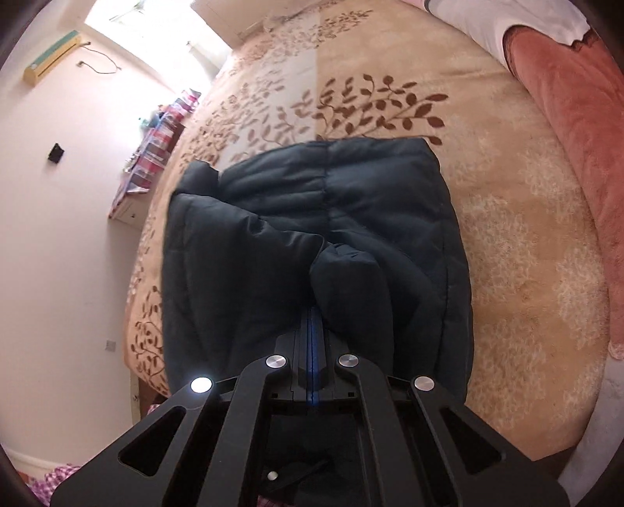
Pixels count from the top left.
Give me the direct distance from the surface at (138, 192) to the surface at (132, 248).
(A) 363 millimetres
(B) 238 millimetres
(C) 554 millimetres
C
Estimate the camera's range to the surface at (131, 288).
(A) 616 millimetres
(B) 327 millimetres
A
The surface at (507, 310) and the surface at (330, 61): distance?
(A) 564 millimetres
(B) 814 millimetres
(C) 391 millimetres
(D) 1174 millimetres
A
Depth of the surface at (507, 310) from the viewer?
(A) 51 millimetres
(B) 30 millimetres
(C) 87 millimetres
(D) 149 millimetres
D
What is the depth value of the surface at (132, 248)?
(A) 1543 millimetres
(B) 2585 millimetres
A
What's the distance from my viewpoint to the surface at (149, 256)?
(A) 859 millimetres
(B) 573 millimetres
B
